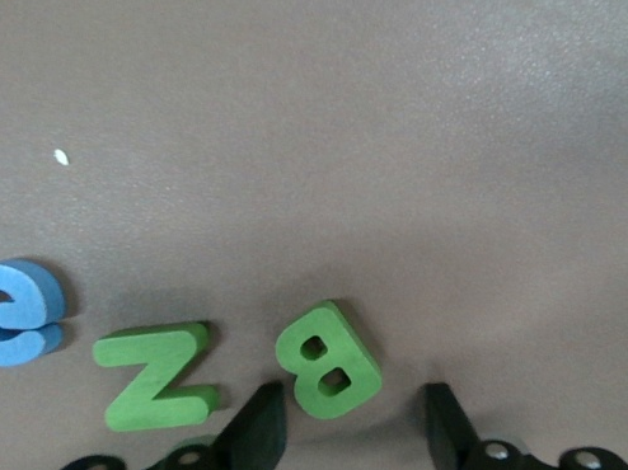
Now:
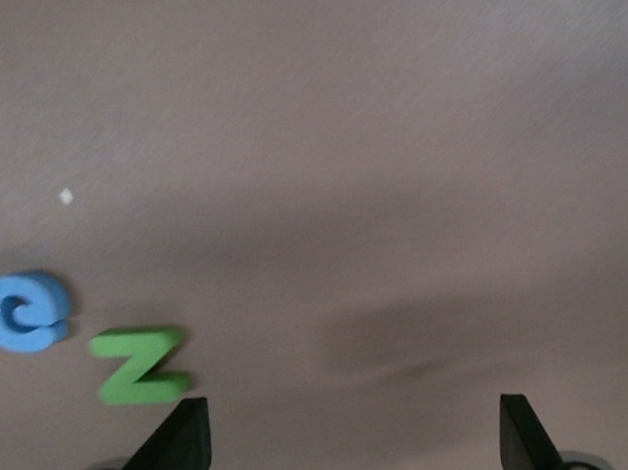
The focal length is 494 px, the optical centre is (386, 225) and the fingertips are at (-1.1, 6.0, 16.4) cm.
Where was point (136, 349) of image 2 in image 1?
[154, 354]
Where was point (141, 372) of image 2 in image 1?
[161, 385]
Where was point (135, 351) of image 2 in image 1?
[152, 356]
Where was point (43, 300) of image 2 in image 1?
[31, 295]
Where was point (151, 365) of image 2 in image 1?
[174, 374]
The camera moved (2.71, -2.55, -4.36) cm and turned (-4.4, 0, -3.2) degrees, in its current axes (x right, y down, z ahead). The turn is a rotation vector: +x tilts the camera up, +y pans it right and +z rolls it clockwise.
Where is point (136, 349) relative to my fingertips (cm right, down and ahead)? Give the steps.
Same point in image 1: (154, 354)
Lens distortion: small
Corrected for the turn = (154, 354) rotated by (4.4, 0, 3.2) degrees = (152, 301)
Disparity in y = 301 − 349 = -48 px
Pixels from centre = 301 − 225 = 76 px
Depth = (focal length × move down − pixels from centre × move ahead) ÷ disparity = (494 × (-2.55) − 76 × (-4.36)) ÷ (-48) = (-1259.7 − (-331.36)) ÷ (-48) = -928.34 ÷ (-48) = 19.3 cm
Right of the camera = (x − centre x) × depth ÷ focal length = (136 − 386) × 19.3 ÷ 494 = -9.8 cm
Down from the camera = (y − centre y) × depth ÷ focal length = (349 − 225) × 19.3 ÷ 494 = 4.8 cm
Offset = (right, down, depth) − fingertips = (-9.8, 4.8, 19.3) − (-1.1, 6.0, 16.4) = (-8.7, -1.2, 2.9) cm
Between the fingers? no
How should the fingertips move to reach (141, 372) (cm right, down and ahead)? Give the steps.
Same point in image 1: (161, 385)
Lens distortion: small
Corrected for the turn = (161, 385) rotated by (4.4, 0, 3.2) degrees = (158, 332)
Disparity in y = 332 − 372 = -40 px
Pixels from centre = 332 − 225 = 107 px
Depth = (focal length × move down − pixels from centre × move ahead) ÷ disparity = (494 × (-2.55) − 107 × (-4.36)) ÷ (-40) = (-1259.7 − (-466.52)) ÷ (-40) = -793.18 ÷ (-40) = 19.8 cm
Right of the camera = (x − centre x) × depth ÷ focal length = (141 − 386) × 19.8 ÷ 494 = -9.8 cm
Down from the camera = (y − centre y) × depth ÷ focal length = (372 − 225) × 19.8 ÷ 494 = 5.9 cm
Offset = (right, down, depth) − fingertips = (-9.8, 5.9, 19.8) − (-1.1, 6.0, 16.4) = (-8.7, -0.1, 3.4) cm
Between the fingers? no
